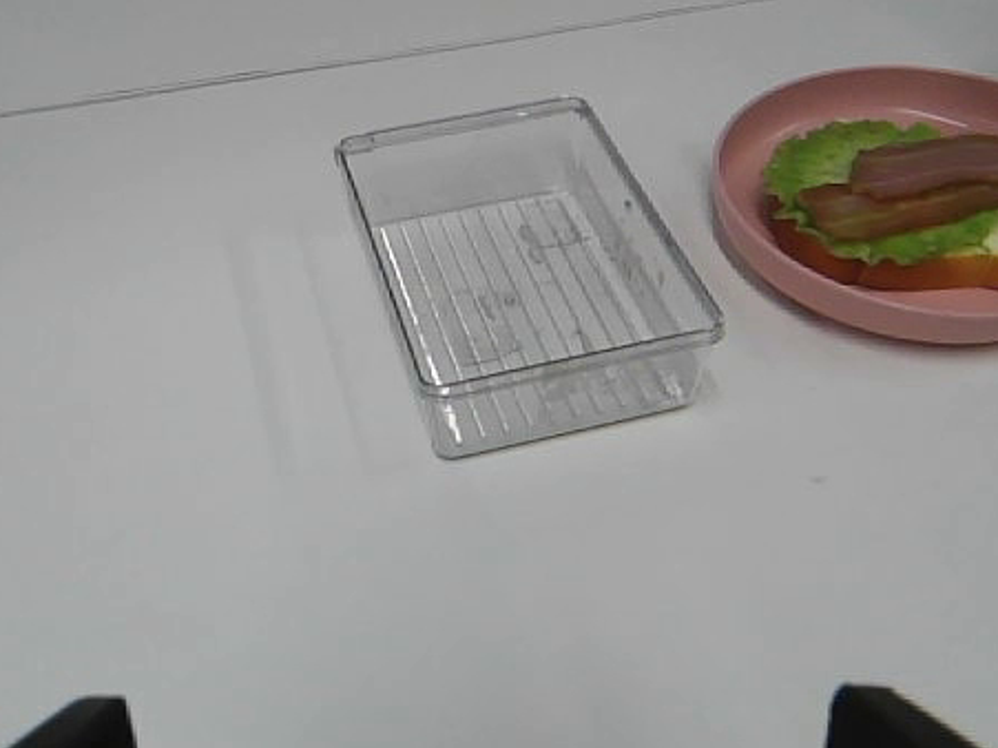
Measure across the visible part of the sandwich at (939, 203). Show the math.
Physical span ≈ 7.9 cm
Opposite edges: (931, 289), (947, 135)
Span in pixels = √((947 − 931)² + (289 − 135)²) = 155 px
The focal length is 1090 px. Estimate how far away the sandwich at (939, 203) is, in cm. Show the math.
Distance from the camera = focal length × physical span ÷ span in pixels = 1090 × 7.9 ÷ 155 = 55.6 cm
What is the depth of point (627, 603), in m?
0.42
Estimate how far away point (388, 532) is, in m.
0.45
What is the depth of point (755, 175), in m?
0.59
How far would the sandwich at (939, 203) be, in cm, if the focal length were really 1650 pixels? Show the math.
Distance from the camera = focal length × physical span ÷ span in pixels = 1650 × 7.9 ÷ 155 = 84.1 cm
